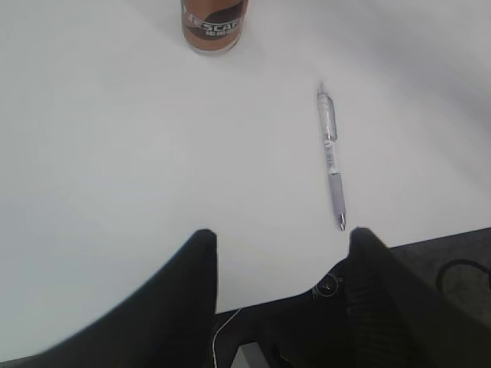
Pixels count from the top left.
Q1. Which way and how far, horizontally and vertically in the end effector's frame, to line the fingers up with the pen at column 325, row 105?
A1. 4.6 centimetres right, 4.0 centimetres down

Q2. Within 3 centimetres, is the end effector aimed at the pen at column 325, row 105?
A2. No

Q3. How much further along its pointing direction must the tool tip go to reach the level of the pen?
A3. 31.2 centimetres

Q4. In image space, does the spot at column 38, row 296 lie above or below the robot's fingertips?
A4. Below

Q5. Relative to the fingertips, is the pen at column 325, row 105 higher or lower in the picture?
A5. Higher

